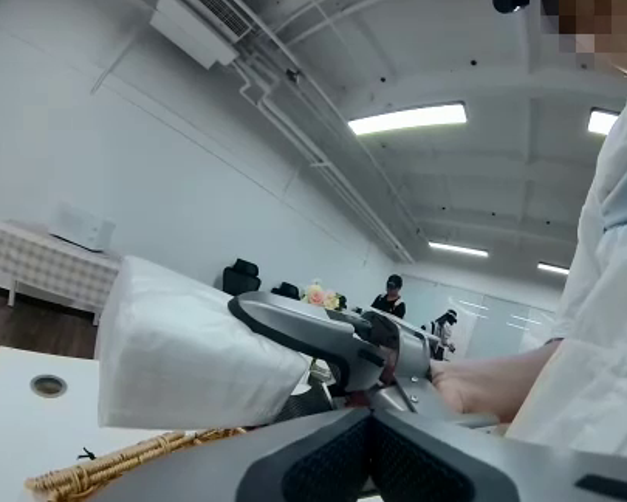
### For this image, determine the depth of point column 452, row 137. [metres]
Looks like 2.789 metres.

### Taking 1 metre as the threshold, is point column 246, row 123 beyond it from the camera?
yes

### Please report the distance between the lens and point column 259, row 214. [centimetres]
Roughly 321.9 centimetres.

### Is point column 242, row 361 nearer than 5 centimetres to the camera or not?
no

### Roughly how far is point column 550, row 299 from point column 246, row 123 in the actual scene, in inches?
Just about 237.9 inches.

